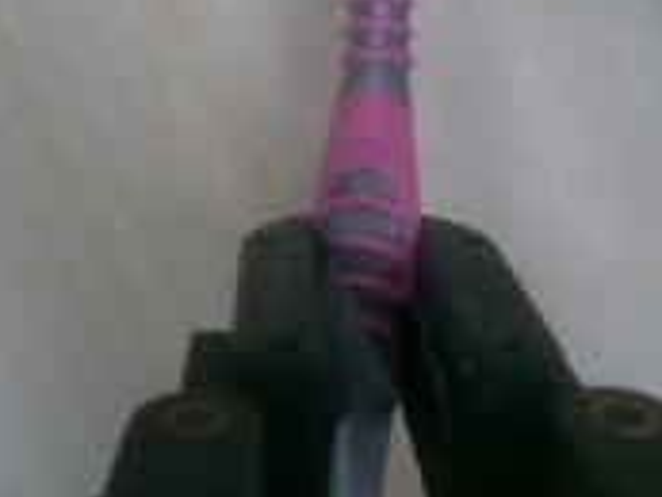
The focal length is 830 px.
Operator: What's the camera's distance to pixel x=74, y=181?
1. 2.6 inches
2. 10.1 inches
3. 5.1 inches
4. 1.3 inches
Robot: 3.
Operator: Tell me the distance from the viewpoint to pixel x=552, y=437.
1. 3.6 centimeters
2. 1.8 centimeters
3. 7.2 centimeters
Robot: 3.
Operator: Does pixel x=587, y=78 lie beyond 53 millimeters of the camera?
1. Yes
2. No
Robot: 1.
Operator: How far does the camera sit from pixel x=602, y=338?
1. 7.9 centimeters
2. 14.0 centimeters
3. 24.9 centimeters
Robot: 2.
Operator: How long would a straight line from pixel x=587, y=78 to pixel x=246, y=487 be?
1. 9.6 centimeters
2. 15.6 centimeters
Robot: 1.
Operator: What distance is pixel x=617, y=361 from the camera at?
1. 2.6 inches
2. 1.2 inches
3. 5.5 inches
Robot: 3.
